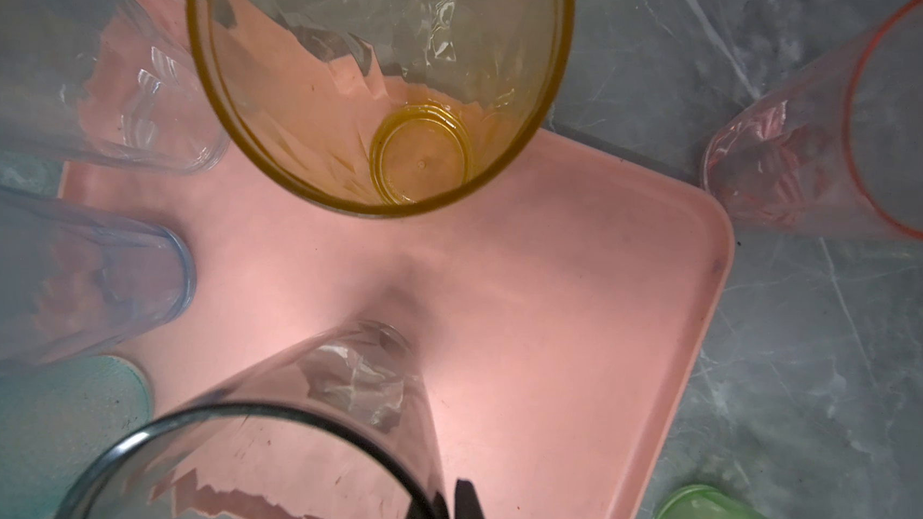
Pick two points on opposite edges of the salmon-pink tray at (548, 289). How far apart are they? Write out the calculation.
Actual span ≈ 39.4 cm
Edge pixels: (61, 193), (668, 426)
Apparent span = √((668 − 61)² + (426 − 193)²) = 650 px
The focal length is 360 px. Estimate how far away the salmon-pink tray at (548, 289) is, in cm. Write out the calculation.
Depth = focal length × actual span ÷ apparent span = 360 × 39.4 ÷ 650 = 21.8 cm
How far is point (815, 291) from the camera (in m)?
0.22
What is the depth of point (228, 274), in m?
0.23
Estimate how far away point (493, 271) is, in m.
0.22
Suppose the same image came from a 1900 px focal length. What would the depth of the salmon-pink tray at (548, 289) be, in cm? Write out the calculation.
Depth = focal length × actual span ÷ apparent span = 1900 × 39.4 ÷ 650 = 115.2 cm
